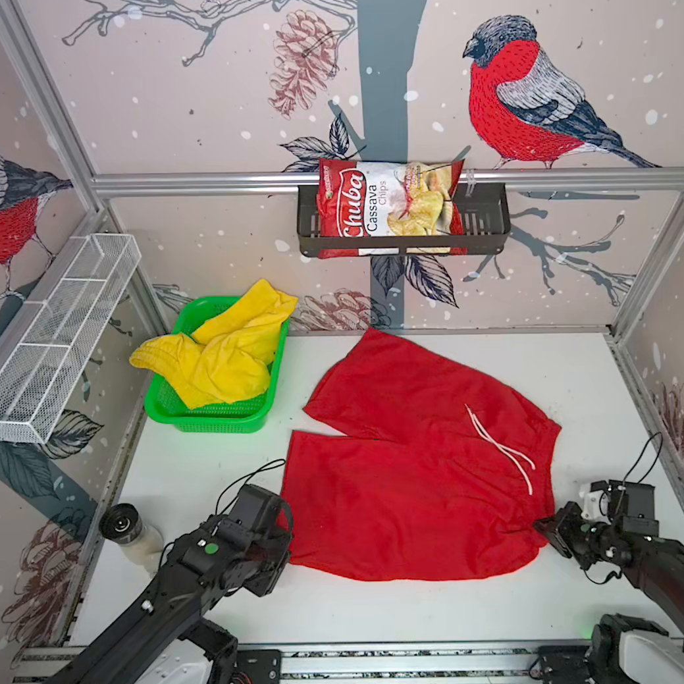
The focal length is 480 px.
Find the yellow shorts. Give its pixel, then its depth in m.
(228, 356), 1.061 m
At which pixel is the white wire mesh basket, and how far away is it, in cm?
(99, 264), 93.1 cm
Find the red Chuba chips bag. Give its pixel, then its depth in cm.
(355, 198), 89.0 cm
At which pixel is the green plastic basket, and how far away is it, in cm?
(163, 405), 102.0 cm
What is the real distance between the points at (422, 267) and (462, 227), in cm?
21.5
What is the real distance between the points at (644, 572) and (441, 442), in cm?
44.4
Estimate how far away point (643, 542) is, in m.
0.64
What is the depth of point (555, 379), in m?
1.14
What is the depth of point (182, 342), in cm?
105.3
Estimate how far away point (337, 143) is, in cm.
92.7
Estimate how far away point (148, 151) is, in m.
0.91
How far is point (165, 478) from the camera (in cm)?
98.6
